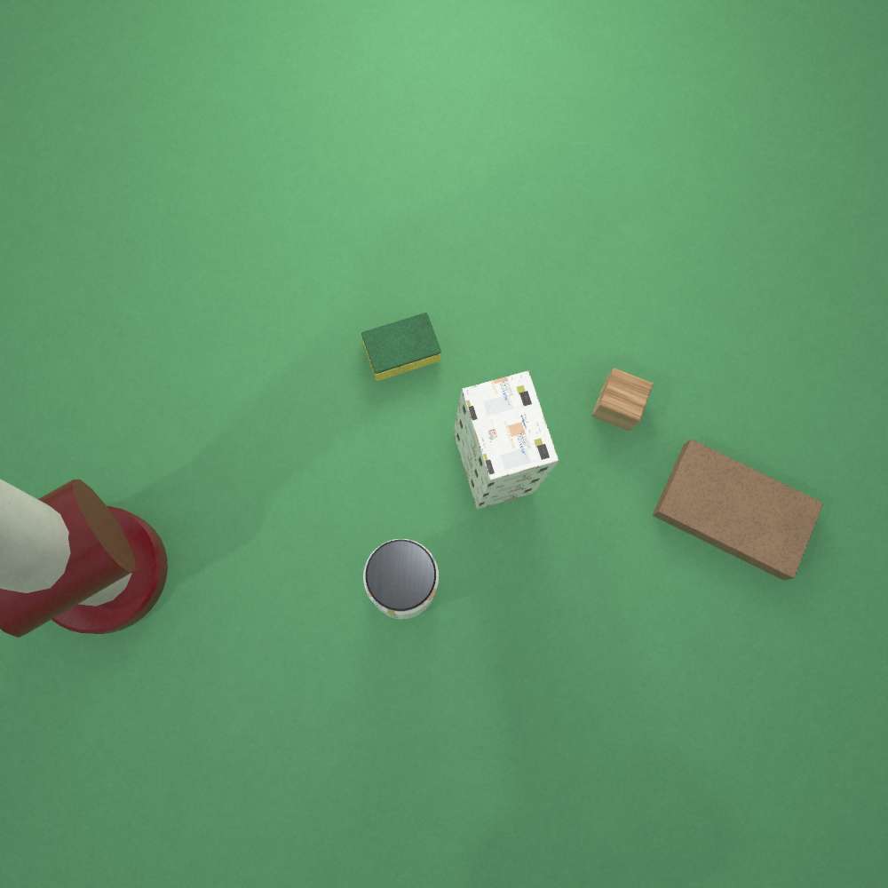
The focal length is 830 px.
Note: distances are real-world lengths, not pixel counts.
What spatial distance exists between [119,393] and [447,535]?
43.7 cm

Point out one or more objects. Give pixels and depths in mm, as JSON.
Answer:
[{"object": "jar", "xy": [400, 578], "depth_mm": 824}, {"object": "cube", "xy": [622, 400], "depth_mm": 982}]

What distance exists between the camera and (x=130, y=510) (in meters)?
0.98

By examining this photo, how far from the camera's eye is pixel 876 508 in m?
1.01

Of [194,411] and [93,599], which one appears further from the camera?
[194,411]

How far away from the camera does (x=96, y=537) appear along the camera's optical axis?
771mm

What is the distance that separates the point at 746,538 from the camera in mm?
969

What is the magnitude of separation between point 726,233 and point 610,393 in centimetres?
30.3

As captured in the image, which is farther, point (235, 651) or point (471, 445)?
point (235, 651)

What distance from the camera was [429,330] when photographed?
1.01 m

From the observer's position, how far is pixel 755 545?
0.97 metres

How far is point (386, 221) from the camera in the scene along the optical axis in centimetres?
108.3

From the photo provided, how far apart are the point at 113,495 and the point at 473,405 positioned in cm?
45.9

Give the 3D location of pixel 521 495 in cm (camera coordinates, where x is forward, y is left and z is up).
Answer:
(99.6, -9.4, -6.3)

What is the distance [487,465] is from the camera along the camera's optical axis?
0.83 metres

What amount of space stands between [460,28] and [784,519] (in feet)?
2.60

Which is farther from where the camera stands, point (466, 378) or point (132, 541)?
point (466, 378)

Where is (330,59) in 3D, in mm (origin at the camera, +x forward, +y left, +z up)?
(1139, 156, 530)
